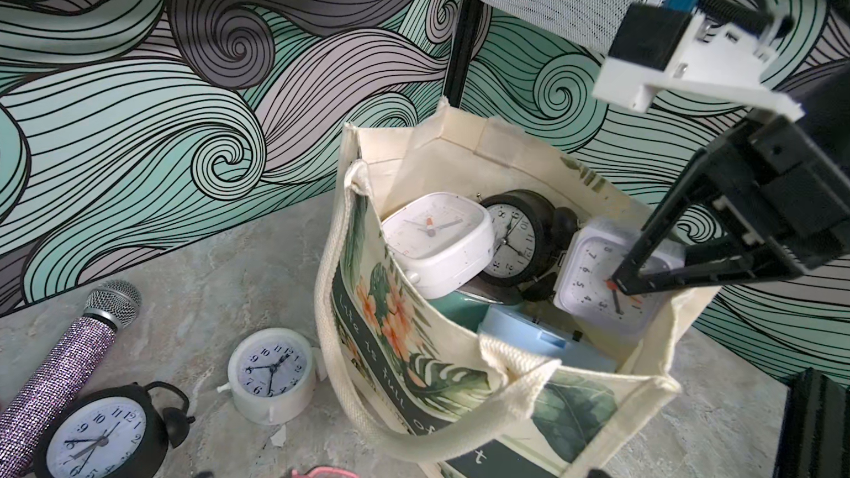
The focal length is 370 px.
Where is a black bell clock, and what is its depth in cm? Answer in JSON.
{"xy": [101, 442], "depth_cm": 31.9}
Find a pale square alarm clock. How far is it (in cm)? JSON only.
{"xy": [591, 269], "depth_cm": 27.4}
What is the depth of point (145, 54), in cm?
41.3
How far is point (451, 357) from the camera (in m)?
0.201
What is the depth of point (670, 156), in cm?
57.2
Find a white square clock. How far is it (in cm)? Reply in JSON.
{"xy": [437, 242], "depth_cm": 32.1}
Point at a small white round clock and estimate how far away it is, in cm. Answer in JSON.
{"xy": [273, 376], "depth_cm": 38.7}
